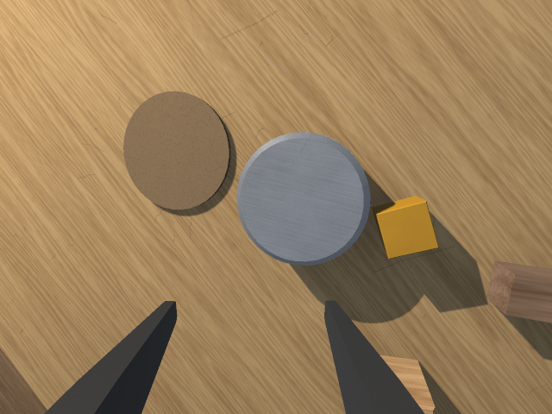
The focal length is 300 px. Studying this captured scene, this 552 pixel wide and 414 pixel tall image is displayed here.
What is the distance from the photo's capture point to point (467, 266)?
203 millimetres

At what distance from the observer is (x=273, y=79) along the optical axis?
0.213 meters

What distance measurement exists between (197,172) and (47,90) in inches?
6.08

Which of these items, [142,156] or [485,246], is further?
[142,156]

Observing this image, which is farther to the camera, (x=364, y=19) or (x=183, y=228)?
(x=183, y=228)

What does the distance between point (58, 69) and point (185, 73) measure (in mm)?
117

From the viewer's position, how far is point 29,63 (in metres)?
0.255

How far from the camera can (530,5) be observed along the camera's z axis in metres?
0.175

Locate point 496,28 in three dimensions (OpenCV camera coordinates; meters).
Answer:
(0.132, -0.107, 0.180)

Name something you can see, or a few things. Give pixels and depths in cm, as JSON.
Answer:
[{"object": "block", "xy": [405, 227], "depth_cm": 18.0}, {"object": "coaster", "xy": [177, 150], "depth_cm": 23.3}, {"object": "can", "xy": [303, 198], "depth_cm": 18.5}]

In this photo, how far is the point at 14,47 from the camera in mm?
257

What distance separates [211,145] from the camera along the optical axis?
22.6cm

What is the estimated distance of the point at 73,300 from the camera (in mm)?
282

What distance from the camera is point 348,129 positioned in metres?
0.207

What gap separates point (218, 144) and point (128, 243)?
4.75 inches

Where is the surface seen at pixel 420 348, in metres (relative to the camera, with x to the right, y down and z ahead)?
(0.105, 0.103, 0.217)

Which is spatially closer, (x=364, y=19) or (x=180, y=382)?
(x=364, y=19)

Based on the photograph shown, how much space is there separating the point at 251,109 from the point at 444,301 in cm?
19.3
